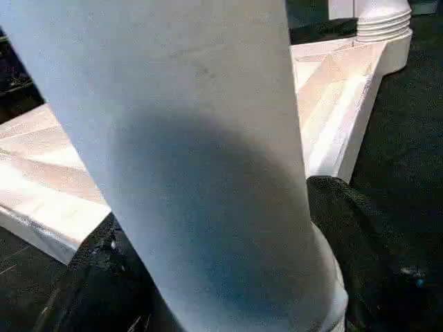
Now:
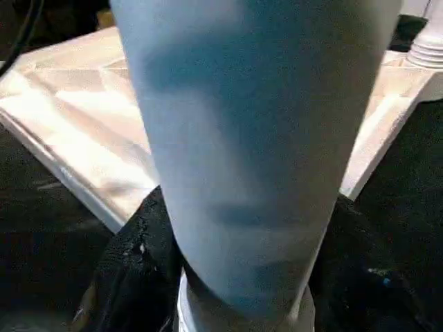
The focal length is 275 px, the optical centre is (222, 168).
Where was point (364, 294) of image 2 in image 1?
on the gripper
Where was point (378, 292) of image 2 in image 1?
on the gripper
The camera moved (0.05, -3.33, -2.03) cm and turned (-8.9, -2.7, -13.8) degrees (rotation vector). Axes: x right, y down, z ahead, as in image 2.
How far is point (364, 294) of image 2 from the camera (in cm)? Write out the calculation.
In image 1: it moves with the camera, so can't triangulate
Depth ≈ 6.4 cm
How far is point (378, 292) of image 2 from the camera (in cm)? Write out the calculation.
In image 1: it moves with the camera, so can't triangulate
Depth ≈ 6.2 cm
